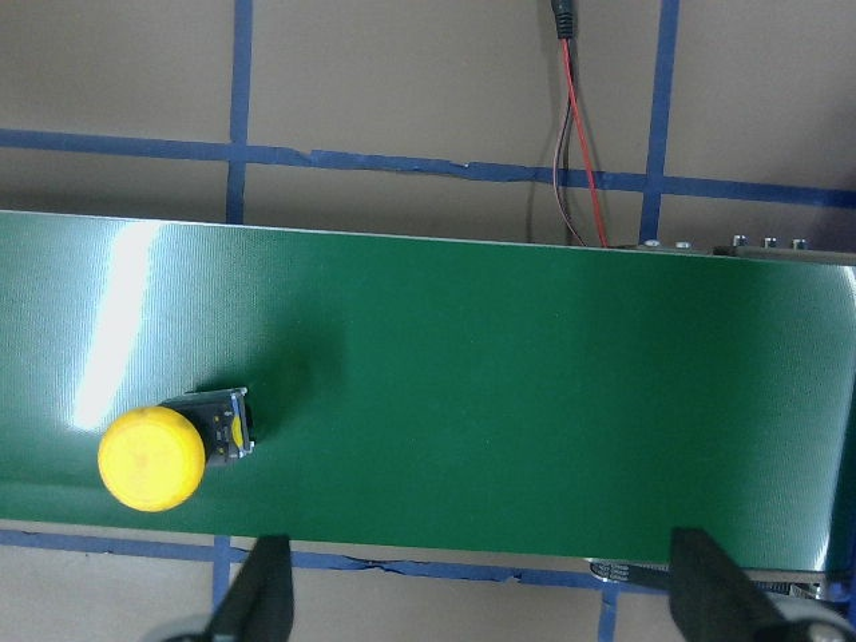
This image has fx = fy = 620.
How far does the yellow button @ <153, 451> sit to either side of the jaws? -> 124 mm left.
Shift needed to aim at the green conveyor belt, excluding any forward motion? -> 0 mm left / 11 mm up.
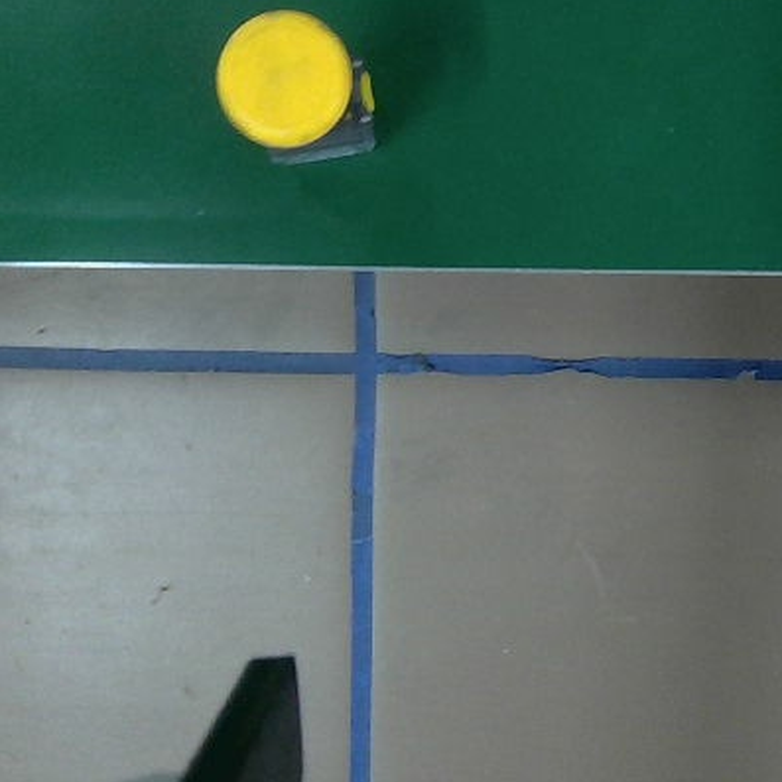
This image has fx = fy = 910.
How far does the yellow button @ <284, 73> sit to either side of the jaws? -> 78 mm left.
